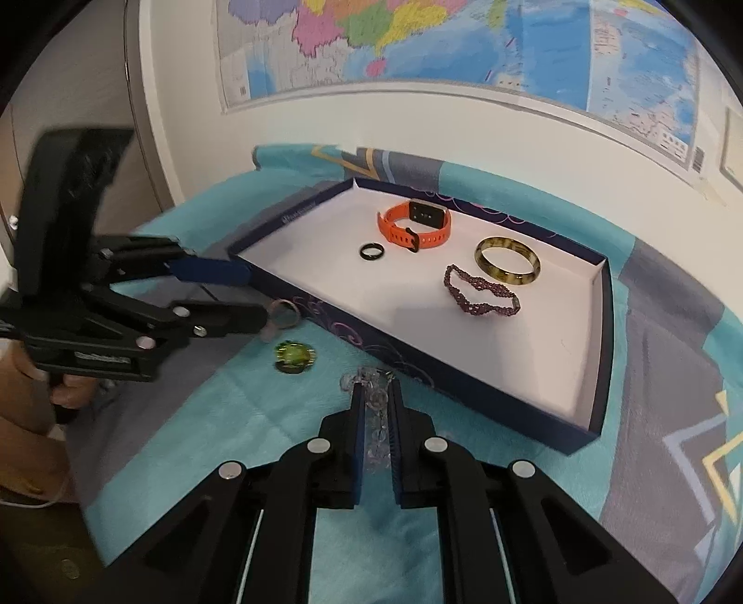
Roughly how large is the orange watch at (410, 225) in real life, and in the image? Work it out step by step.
Actual span ≈ 7.0 cm
Opposite edges: (377, 218), (450, 234)
Span in pixels = sqrt((450 - 377)^2 + (234 - 218)^2) = 75 px
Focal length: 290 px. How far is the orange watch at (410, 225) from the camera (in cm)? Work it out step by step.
Distance = focal length * actual span / span in pixels = 290 * 7.0 / 75 = 27.1 cm
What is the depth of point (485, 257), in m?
0.239
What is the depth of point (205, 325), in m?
0.118
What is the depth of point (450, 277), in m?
0.221
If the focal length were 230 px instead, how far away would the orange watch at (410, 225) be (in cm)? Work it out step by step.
Distance = focal length * actual span / span in pixels = 230 * 7.0 / 75 = 21.5 cm
